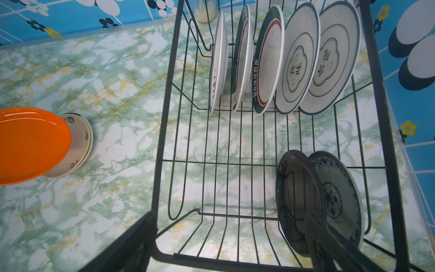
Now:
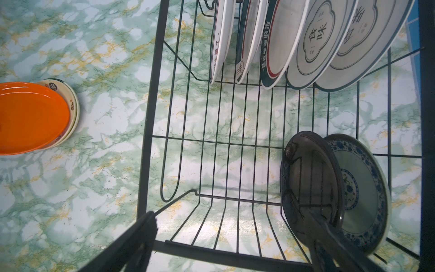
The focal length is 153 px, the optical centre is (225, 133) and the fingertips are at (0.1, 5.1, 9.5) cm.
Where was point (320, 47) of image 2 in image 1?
[299, 80]
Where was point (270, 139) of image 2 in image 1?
[265, 158]
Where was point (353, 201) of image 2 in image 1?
[338, 210]
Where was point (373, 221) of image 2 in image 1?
[354, 226]
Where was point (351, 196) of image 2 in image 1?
[337, 206]
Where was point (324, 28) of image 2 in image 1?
[300, 66]
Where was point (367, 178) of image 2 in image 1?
[346, 189]
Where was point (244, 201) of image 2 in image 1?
[244, 217]
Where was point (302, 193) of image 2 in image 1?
[296, 207]
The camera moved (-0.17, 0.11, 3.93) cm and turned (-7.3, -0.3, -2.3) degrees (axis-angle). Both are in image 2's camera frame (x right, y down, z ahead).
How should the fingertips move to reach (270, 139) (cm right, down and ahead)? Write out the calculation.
Same point in image 1: (265, 158)
Lens distortion: small
Without the rotation = (265, 158) rotated by (7.3, 0.3, 2.3) degrees = (265, 140)
Shift in x = 265 - 270 = -5 px, too small to triangulate
Depth ~ 31.5 cm
Right of the camera = (x - centre x) * depth / focal length = (270 - 225) * 31.5 / 153 = 9.3 cm
Down from the camera = (y - centre y) * depth / focal length = (139 - 133) * 31.5 / 153 = 1.2 cm
Offset = (right, down, depth) - fingertips = (9.3, 1.2, 31.5) - (0.1, 5.1, 9.5) = (9.2, -3.9, 22.0) cm
If I closed now, would that point be between the fingertips? no
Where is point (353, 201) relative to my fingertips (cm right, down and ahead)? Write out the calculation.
Same point in image 1: (338, 210)
Lens distortion: small
Without the rotation = (338, 210) rotated by (7.3, 0.3, 2.3) degrees = (330, 191)
Shift in x = 330 - 353 = -23 px
Pixels from centre = 330 - 225 = 105 px
Depth = (focal length * move right - pixels from centre * move ahead) / shift = (153 * (-0.17) - 105 * 3.93) / (-23) = (-26.01 - 412.65) / (-23) = -438.66 / (-23) = 19.1 cm
Right of the camera ~ 15.9 cm
Down from the camera ~ 8.1 cm
Offset = (right, down, depth) - fingertips = (15.9, 8.1, 19.1) - (0.1, 5.1, 9.5) = (15.8, 3.0, 9.6) cm
If I closed now, would that point be between the fingertips? no
